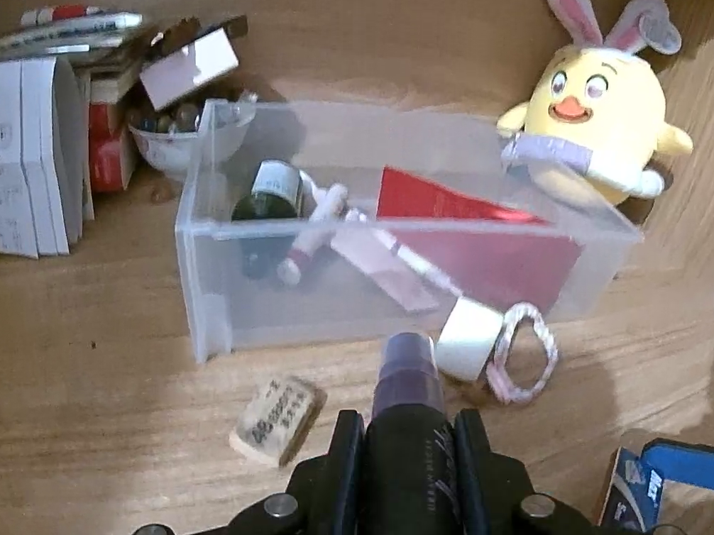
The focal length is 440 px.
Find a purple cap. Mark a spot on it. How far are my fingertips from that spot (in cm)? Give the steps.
Where the fingertips would meet: at (410, 428), depth ≈ 13.1 cm
Purple cap: at (407, 374), depth ≈ 13.3 cm
Forward = object depth - fingertip depth = 13.3 - 13.1 = 0.2 cm
Right of the fingertips ≈ -0.1 cm
Down from the fingertips ≈ -1.7 cm
Distance = sqrt(forward^2 + right^2 + down^2) = sqrt(0.2^2 + (-0.1)^2 + (-1.7)^2) = 1.7 cm
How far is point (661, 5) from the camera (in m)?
0.341
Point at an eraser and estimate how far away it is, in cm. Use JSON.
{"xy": [273, 419], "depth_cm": 17.4}
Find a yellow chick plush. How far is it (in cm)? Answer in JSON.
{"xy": [596, 132], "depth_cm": 35.7}
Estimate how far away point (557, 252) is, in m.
0.228
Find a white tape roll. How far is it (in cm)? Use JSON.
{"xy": [468, 341], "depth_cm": 20.5}
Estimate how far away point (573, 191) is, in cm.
30.0
